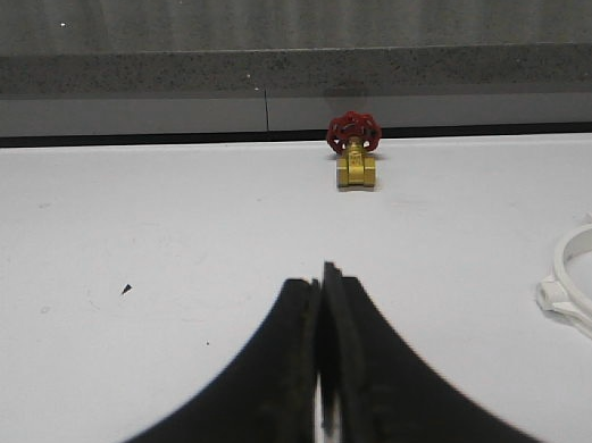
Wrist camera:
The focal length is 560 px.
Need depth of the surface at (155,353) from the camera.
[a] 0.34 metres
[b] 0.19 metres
a
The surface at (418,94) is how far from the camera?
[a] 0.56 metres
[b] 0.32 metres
a
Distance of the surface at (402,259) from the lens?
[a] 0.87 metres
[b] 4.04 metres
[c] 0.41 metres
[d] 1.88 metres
c
